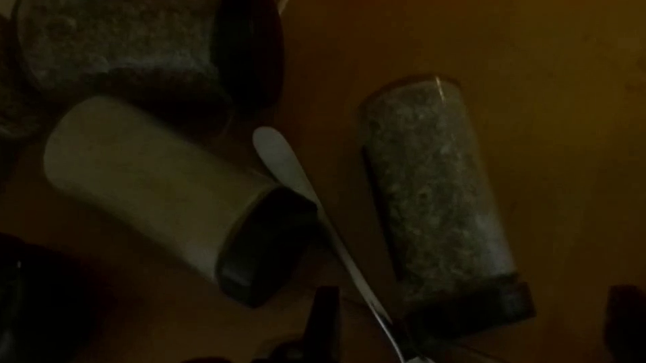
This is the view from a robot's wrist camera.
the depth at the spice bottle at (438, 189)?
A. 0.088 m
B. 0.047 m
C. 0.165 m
C. 0.165 m
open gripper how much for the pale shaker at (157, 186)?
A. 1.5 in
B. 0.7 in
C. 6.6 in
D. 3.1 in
A. 1.5 in
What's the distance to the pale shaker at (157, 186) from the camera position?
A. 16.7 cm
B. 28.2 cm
A. 16.7 cm
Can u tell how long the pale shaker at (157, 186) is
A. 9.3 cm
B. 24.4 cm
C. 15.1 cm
A. 9.3 cm
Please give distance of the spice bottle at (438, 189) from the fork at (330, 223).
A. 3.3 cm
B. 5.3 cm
B. 5.3 cm
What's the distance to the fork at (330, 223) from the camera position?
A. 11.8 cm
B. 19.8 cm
B. 19.8 cm
